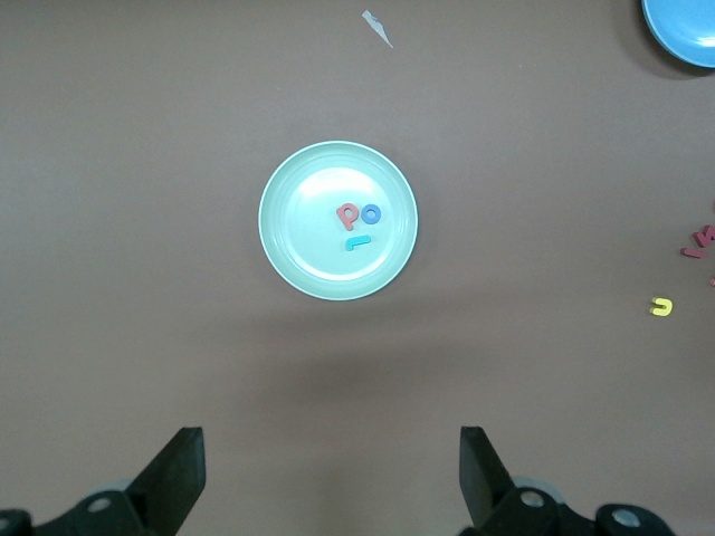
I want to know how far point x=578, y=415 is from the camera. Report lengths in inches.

23.8in

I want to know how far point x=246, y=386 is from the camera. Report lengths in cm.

59.5cm

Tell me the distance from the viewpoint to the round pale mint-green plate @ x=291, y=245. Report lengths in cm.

55.8cm

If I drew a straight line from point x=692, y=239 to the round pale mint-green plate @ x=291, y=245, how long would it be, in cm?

53.0cm

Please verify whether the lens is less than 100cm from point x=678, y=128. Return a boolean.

true

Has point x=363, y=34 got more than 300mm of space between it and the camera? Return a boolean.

true

